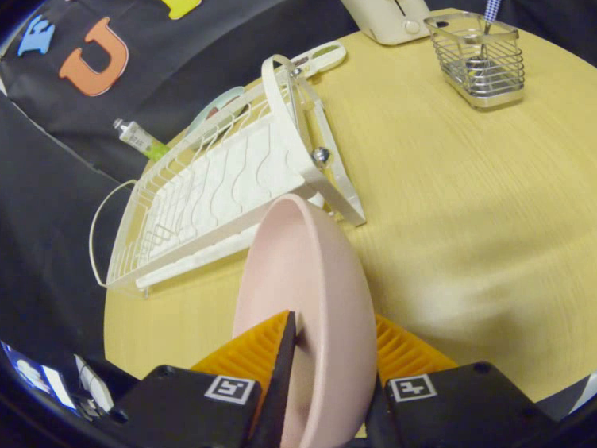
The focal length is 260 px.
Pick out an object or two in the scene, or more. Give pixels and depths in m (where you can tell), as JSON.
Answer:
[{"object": "cream toaster", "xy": [388, 9]}, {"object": "pale wood tabletop", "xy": [509, 222], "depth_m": 0.135}, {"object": "small tube", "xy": [140, 139], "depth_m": 0.515}, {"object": "black cloth wall", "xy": [48, 159]}]

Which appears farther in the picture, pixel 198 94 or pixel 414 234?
pixel 198 94

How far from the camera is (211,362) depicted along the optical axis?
0.283ft

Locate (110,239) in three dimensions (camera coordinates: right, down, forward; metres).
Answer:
(-0.748, 0.080, 0.804)

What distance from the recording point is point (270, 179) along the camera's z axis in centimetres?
30.6

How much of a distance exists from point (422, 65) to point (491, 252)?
346mm

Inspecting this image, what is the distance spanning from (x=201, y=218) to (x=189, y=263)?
0.314 feet

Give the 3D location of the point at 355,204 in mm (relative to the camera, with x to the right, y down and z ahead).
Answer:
(46, -18, 207)

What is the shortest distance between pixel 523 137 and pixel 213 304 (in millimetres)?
374

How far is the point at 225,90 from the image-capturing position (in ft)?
2.202

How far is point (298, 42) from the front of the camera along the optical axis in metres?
0.542

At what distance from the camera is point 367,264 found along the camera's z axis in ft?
0.609

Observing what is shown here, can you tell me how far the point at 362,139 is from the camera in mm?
262

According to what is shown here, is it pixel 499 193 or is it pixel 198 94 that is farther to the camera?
pixel 198 94

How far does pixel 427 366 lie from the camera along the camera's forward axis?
0.074m

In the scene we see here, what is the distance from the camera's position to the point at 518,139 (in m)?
0.154

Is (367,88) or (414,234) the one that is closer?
(414,234)

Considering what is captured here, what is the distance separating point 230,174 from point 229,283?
7.45 inches
